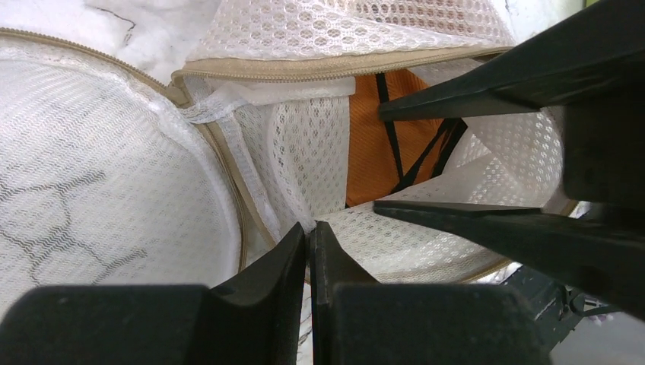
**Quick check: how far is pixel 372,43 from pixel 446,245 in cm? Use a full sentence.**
The distance of pixel 372,43 from pixel 446,245 is about 9.9 centimetres.

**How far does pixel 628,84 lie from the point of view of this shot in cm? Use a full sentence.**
The distance between the camera and pixel 628,84 comes out to 9.8 centimetres.

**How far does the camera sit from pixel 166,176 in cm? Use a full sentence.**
Measured from the camera, pixel 166,176 is 15.2 centimetres away.

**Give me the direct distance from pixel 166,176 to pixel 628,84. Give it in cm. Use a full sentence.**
distance from pixel 166,176 to pixel 628,84 is roughly 17.4 centimetres

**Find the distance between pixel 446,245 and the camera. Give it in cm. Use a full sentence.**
The photo places pixel 446,245 at a depth of 15.8 centimetres.

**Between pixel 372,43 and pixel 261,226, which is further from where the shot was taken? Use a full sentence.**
Comparing pixel 261,226 with pixel 372,43, the object at greater depth is pixel 261,226.

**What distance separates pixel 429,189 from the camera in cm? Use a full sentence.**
The distance from the camera to pixel 429,189 is 15.8 centimetres.

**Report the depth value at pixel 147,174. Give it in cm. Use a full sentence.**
From the lens, pixel 147,174 is about 14.7 centimetres away.

